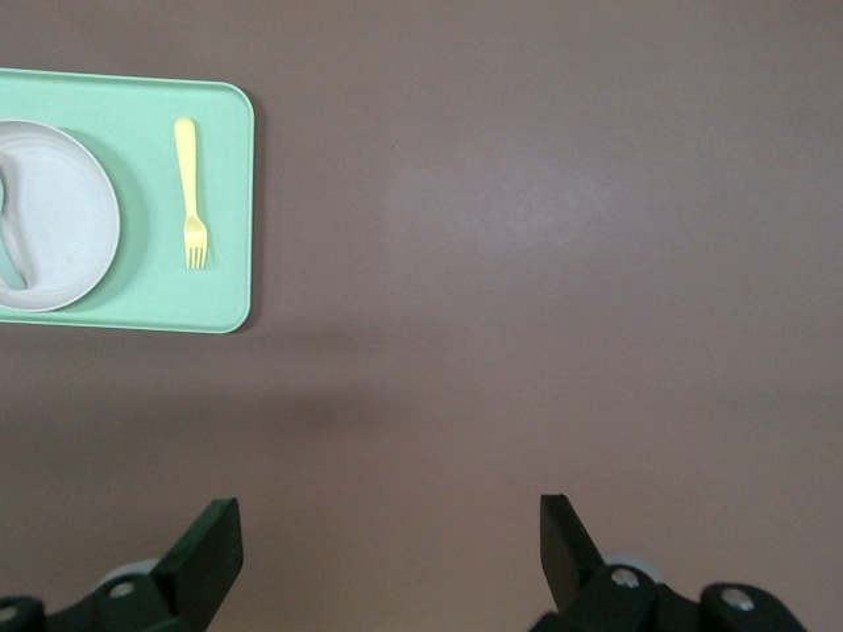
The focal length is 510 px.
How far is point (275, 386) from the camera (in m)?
0.57
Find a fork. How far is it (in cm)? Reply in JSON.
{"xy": [192, 192], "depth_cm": 54.2}
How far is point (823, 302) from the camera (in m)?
0.56
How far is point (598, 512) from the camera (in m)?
0.59
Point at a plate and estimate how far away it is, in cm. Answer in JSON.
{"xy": [54, 217], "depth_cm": 54.5}
